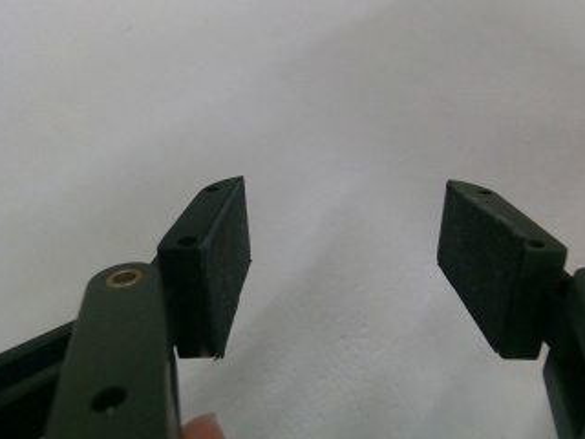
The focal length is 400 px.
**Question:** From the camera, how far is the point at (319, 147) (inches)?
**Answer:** Around 7.2 inches.

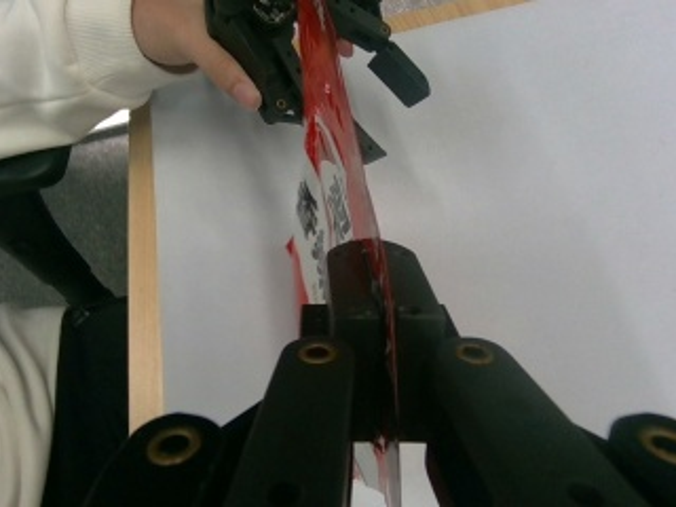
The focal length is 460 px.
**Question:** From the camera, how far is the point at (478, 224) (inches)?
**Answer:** Around 12.1 inches.

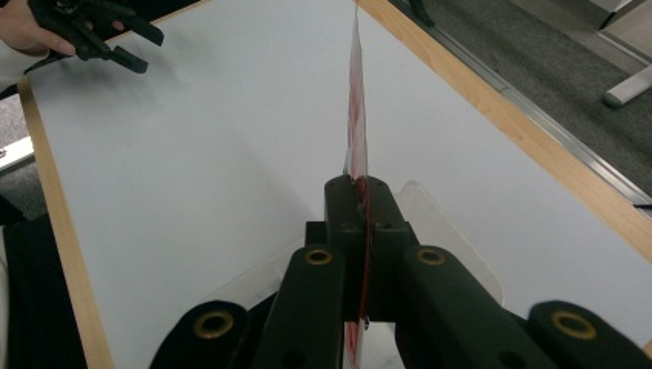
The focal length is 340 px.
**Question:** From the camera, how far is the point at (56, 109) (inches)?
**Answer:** Around 18.4 inches.

